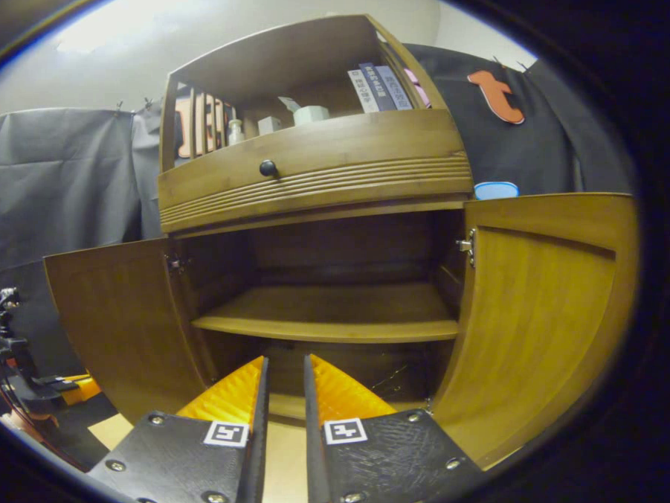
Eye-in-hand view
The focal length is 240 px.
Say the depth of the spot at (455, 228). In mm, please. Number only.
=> 363
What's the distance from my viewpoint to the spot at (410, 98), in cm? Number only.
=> 43.5
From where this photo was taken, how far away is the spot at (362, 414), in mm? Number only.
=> 75
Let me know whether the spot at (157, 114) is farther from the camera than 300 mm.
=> yes
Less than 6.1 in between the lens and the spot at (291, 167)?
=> no
